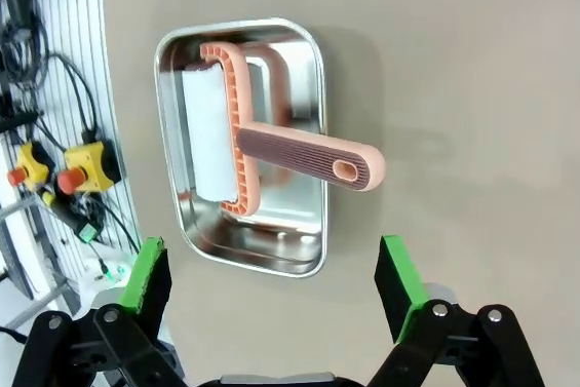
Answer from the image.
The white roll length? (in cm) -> 10.1 centimeters
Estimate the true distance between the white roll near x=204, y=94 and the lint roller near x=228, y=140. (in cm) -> 3.8 centimeters
